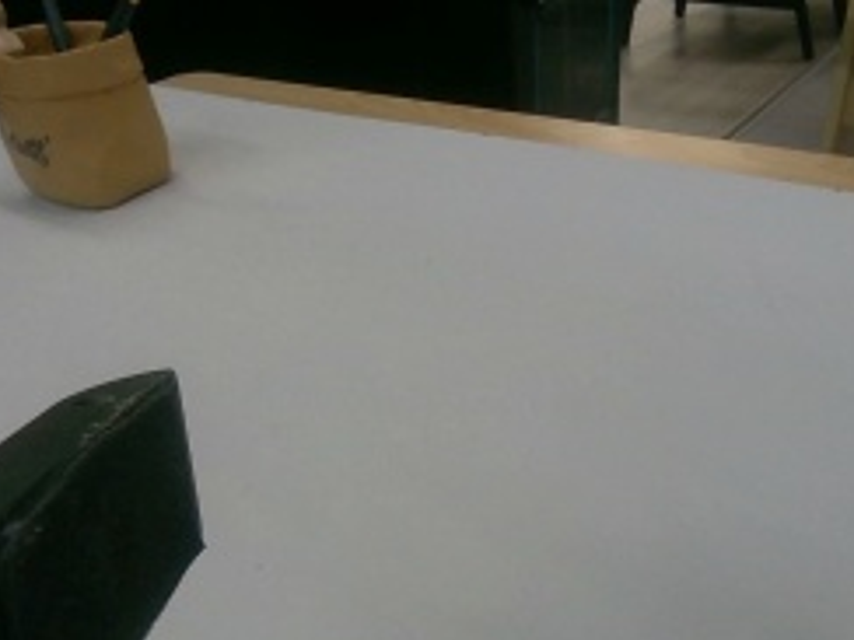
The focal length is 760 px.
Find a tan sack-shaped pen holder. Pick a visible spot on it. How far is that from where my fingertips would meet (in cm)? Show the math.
Where the fingertips would meet: at (556, 463), depth ~ 11.2 cm
Tan sack-shaped pen holder: at (71, 96), depth ~ 36.8 cm
Forward = object depth - fingertip depth = 36.8 - 11.2 = 25.6 cm
Right of the fingertips ~ -21.6 cm
Down from the fingertips ~ -16.4 cm
Total distance = sqrt(forward**2 + right**2 + down**2) = sqrt(25.6**2 + (-21.6)**2 + (-16.4)**2) = 37.3 cm
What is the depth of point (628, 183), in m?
0.388
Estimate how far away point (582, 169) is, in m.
0.406
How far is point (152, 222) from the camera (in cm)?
38.8
